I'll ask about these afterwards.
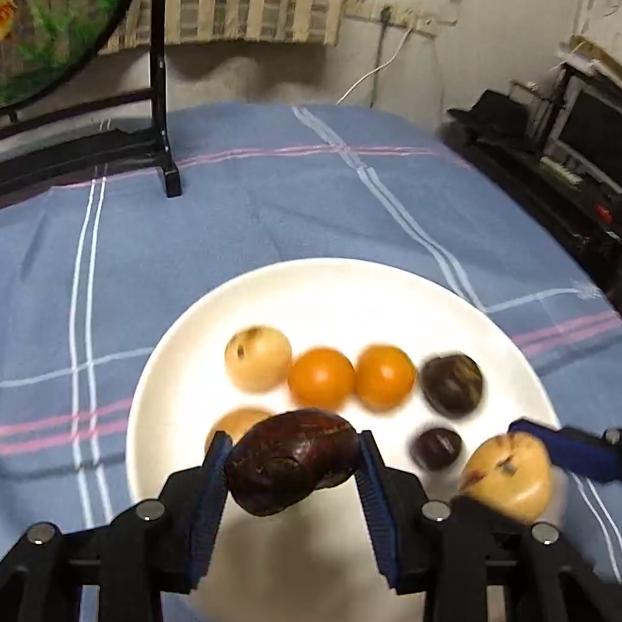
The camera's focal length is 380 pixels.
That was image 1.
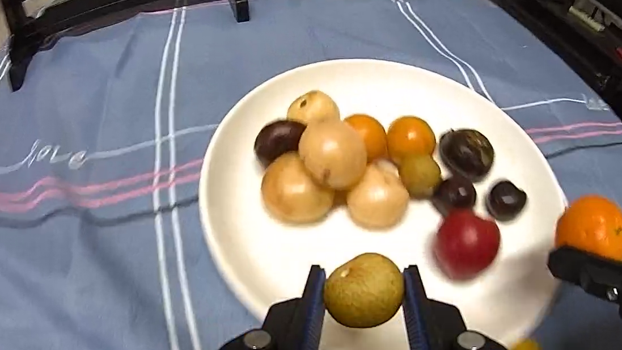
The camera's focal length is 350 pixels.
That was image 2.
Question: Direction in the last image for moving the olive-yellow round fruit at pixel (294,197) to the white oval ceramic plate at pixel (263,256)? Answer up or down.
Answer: down

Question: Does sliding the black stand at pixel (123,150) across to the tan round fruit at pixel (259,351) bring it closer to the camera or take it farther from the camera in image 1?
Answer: closer

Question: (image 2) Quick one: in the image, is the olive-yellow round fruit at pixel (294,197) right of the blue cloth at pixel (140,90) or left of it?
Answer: right

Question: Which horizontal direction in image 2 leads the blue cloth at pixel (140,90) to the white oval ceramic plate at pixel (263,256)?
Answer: right

